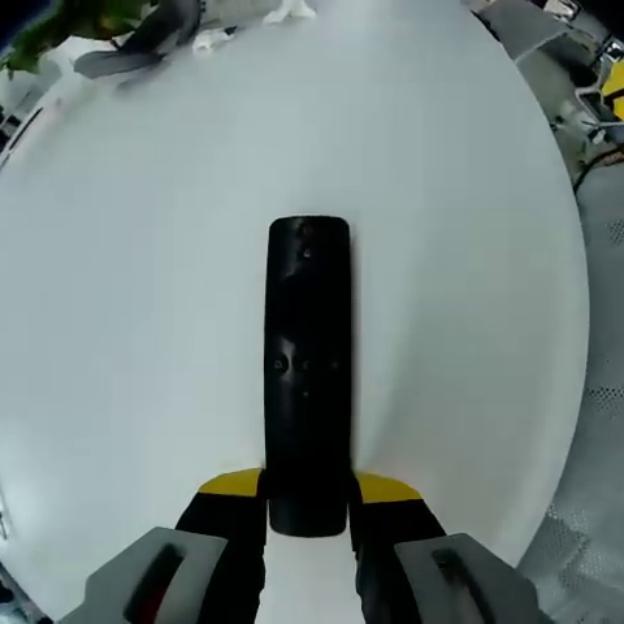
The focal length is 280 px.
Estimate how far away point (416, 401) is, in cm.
12.5
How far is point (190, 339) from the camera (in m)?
0.13
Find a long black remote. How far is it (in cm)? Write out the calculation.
Pixel: (308, 252)
Edges: (264, 376), (351, 376)
Size in pixels = 351 − 264 = 87 px
Real size ≈ 3.6 cm
Distance = focal length × real size ÷ size in pixels = 280 × 3.6 ÷ 87 = 11.6 cm
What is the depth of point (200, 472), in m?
0.13
